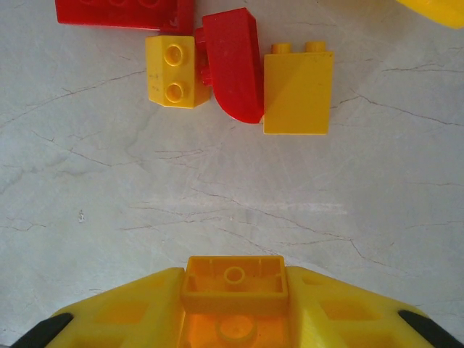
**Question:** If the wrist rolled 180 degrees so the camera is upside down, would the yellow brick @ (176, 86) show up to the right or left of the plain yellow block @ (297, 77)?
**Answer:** right

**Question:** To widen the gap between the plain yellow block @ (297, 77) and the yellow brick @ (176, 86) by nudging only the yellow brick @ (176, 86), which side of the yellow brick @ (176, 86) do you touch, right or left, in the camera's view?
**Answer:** right

